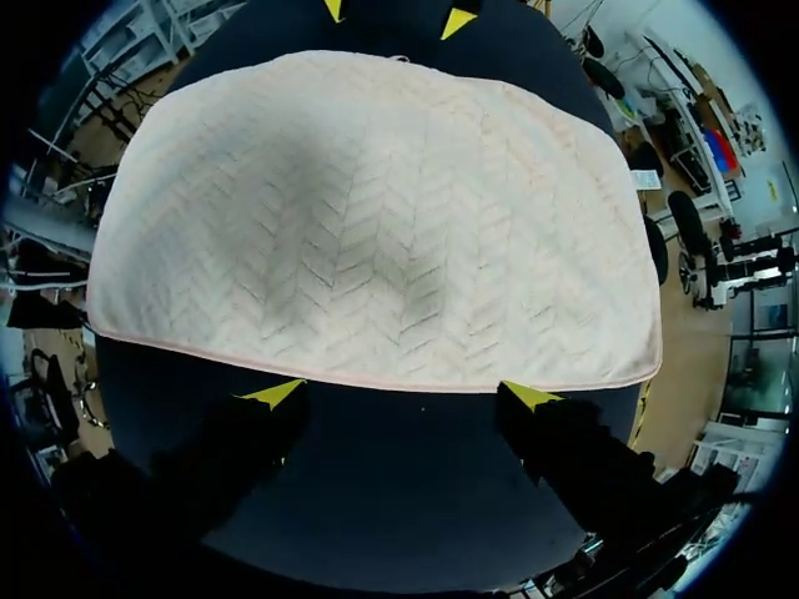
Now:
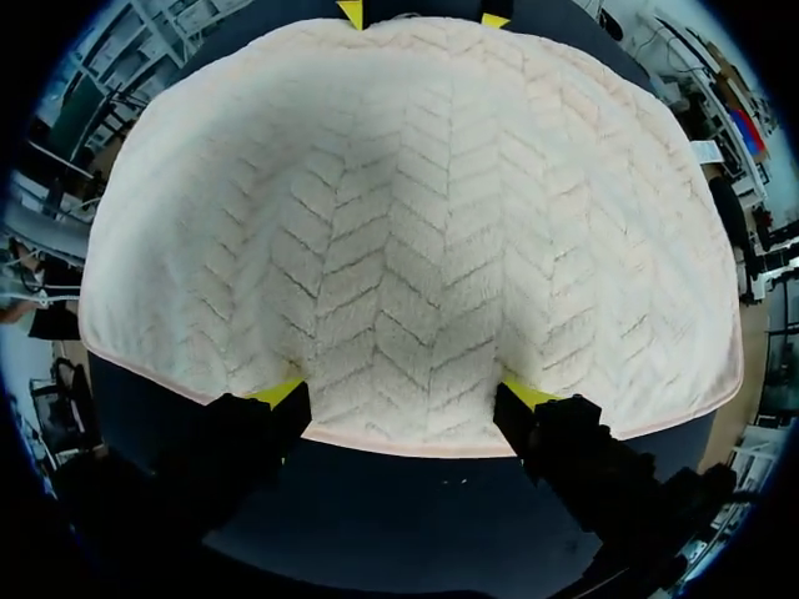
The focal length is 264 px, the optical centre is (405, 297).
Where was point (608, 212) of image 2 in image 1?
[525, 236]
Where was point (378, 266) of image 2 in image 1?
[370, 269]
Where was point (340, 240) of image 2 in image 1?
[345, 251]
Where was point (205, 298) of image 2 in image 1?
[240, 286]
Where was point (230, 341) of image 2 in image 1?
[264, 316]
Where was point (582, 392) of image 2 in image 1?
[498, 352]
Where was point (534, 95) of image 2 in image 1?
[486, 144]
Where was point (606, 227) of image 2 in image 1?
[521, 246]
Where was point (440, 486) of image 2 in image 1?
[407, 412]
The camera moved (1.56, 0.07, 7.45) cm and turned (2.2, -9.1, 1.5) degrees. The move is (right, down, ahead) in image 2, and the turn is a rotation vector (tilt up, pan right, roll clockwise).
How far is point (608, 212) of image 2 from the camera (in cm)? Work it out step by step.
In image 1: (525, 236)
Lens distortion: too large to triangulate
Estimated depth ≈ 11.1 cm
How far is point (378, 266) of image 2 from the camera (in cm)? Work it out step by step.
In image 1: (370, 269)
Lens distortion: small
Without the rotation = (370, 269) rotated by (-2.2, 9.1, -1.5) degrees = (412, 280)
Disparity in x = 412 − 378 = 34 px
Pixels from centre = 412 − 405 = 7 px
Depth = (focal length × move right − pixels from centre × move ahead) ÷ disparity = (264 × 1.56 − 7 × 7.45) ÷ 34 = (411.84 − 52.15) ÷ 34 = 359.69 ÷ 34 = 10.6 cm
